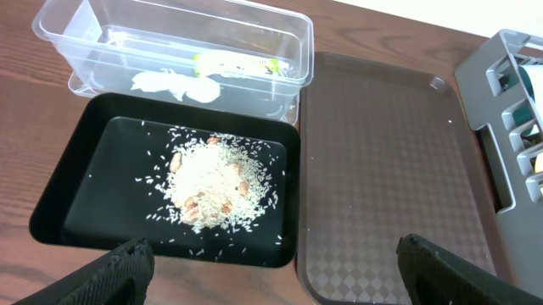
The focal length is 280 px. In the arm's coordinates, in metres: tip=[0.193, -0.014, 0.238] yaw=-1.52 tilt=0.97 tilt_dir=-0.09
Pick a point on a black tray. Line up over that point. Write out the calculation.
Black tray: at (76, 191)
Going straight down, the gripper lands at: (226, 284)
Error right in the picture: about -0.184 m
Error up in the picture: about 0.095 m
Picture right, in the arm's axes = (cos(yaw), sin(yaw)) = (cos(-1.52), sin(-1.52)) = (0.051, -0.999)
Picture up, in the arm's axes = (-sin(yaw), cos(yaw)) = (0.999, 0.051)
Move = error right * picture right + error up * picture up = -0.184 * (0.051, -0.999) + 0.095 * (0.999, 0.051) = (0.086, 0.189) m
New position = tip + move = (0.193, -0.014) + (0.086, 0.189) = (0.279, 0.175) m
Distance to move = sqrt(0.086^2 + 0.189^2) = 0.208 m
Already lined up (within 0.02 m)? 0.208 >= 0.02, so no
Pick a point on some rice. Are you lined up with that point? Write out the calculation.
Rice: at (215, 183)
Going straight down, the gripper lands at: (226, 284)
Error right in the picture: about -0.024 m
Error up in the picture: about 0.117 m
Picture right, in the arm's axes = (cos(yaw), sin(yaw)) = (cos(-1.52), sin(-1.52)) = (0.051, -0.999)
Picture up, in the arm's axes = (-sin(yaw), cos(yaw)) = (0.999, 0.051)
Move = error right * picture right + error up * picture up = -0.024 * (0.051, -0.999) + 0.117 * (0.999, 0.051) = (0.116, 0.030) m
New position = tip + move = (0.193, -0.014) + (0.116, 0.030) = (0.309, 0.016) m
Distance to move = sqrt(0.116^2 + 0.030^2) = 0.120 m
Lined up (within 0.02 m)? 0.120 >= 0.02, so no
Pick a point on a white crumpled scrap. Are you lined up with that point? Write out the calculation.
White crumpled scrap: at (174, 83)
Going straight down, the gripper lands at: (226, 284)
Error right in the picture: about -0.093 m
Error up in the picture: about 0.237 m
Picture right, in the arm's axes = (cos(yaw), sin(yaw)) = (cos(-1.52), sin(-1.52)) = (0.051, -0.999)
Picture up, in the arm's axes = (-sin(yaw), cos(yaw)) = (0.999, 0.051)
Move = error right * picture right + error up * picture up = -0.093 * (0.051, -0.999) + 0.237 * (0.999, 0.051) = (0.232, 0.105) m
New position = tip + move = (0.193, -0.014) + (0.232, 0.105) = (0.425, 0.091) m
Distance to move = sqrt(0.232^2 + 0.105^2) = 0.255 m
Lined up (within 0.02 m)? 0.255 >= 0.02, so no
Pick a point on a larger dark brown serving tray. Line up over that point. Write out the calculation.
Larger dark brown serving tray: at (383, 169)
Going straight down, the gripper lands at: (226, 284)
Error right in the picture: about 0.221 m
Error up in the picture: about 0.163 m
Picture right, in the arm's axes = (cos(yaw), sin(yaw)) = (cos(-1.52), sin(-1.52)) = (0.051, -0.999)
Picture up, in the arm's axes = (-sin(yaw), cos(yaw)) = (0.999, 0.051)
Move = error right * picture right + error up * picture up = 0.221 * (0.051, -0.999) + 0.163 * (0.999, 0.051) = (0.174, -0.212) m
New position = tip + move = (0.193, -0.014) + (0.174, -0.212) = (0.367, -0.226) m
Distance to move = sqrt(0.174^2 + (-0.212)^2) = 0.274 m
Already lined up (within 0.02 m)? 0.274 >= 0.02, so no
